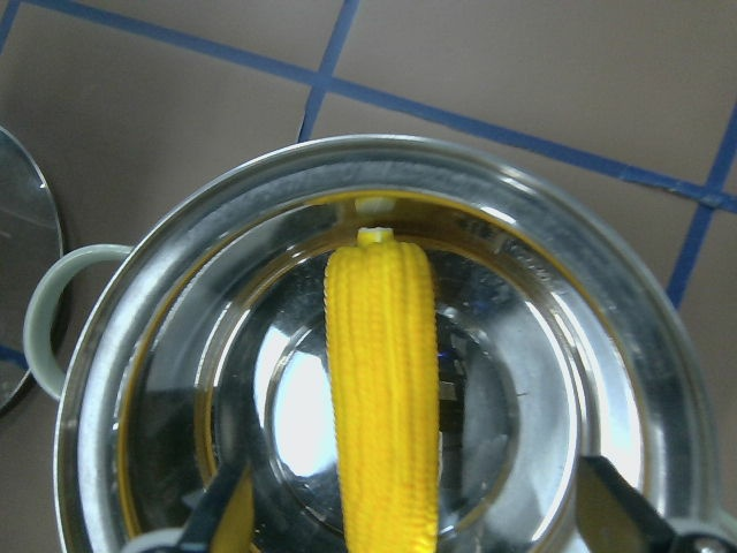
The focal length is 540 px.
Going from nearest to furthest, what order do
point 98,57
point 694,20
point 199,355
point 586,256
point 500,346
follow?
point 586,256, point 199,355, point 500,346, point 694,20, point 98,57

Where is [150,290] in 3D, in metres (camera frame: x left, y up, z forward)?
(0.089, -0.005, 0.216)

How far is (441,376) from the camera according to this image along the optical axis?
11.61 inches

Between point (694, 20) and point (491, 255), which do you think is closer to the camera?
point (491, 255)

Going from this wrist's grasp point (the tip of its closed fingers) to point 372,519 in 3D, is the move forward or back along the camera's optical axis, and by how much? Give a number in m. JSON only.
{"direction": "forward", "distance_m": 0.069}

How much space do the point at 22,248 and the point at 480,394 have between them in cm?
32.0

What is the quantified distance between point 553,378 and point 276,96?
9.53 inches

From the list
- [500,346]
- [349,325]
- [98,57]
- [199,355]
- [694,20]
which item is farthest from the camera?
[98,57]

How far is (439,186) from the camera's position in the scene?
21.5 centimetres

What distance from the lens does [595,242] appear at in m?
0.20

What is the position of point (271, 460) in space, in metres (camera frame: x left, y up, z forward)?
(0.055, -0.101, 0.296)

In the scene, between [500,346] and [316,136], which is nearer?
[500,346]

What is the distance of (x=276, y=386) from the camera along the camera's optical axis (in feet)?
0.98

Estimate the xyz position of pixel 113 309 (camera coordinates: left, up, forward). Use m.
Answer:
(0.103, -0.012, 0.214)

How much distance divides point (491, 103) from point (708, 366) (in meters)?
0.20

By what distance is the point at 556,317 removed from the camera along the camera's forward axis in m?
0.24

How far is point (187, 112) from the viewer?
357 mm

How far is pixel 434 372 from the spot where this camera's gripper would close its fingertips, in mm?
81

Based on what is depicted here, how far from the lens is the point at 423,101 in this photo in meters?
0.34

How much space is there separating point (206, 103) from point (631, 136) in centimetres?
26.9

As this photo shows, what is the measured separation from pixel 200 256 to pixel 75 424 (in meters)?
0.08

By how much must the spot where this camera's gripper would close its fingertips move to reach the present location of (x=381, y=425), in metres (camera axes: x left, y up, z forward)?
(0.007, -0.005, 0.068)

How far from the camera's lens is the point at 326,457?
29.7 cm

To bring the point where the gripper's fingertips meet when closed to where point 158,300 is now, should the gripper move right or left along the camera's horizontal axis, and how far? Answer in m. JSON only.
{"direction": "left", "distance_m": 0.099}

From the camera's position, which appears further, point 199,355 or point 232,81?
point 232,81

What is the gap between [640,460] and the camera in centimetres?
20.2

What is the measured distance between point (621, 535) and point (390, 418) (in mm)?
119
